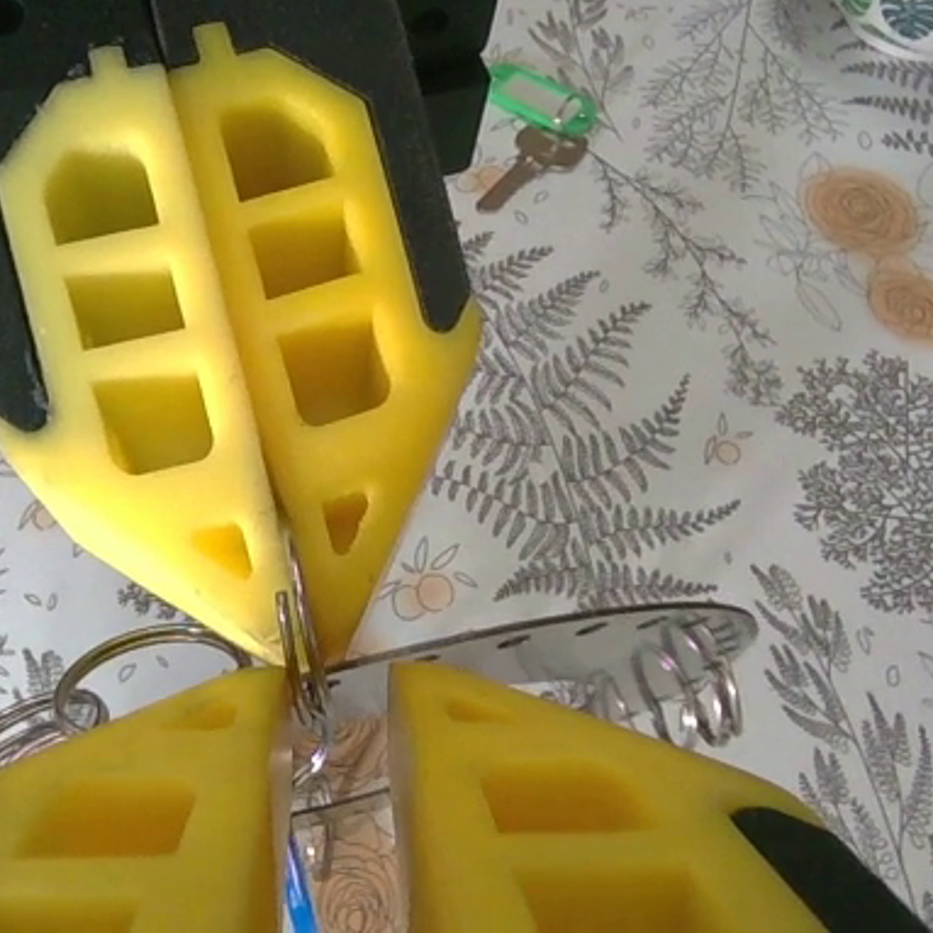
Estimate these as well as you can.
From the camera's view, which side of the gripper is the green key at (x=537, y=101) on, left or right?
right
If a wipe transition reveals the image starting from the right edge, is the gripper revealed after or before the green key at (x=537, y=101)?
after
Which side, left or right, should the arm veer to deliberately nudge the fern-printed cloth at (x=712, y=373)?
right
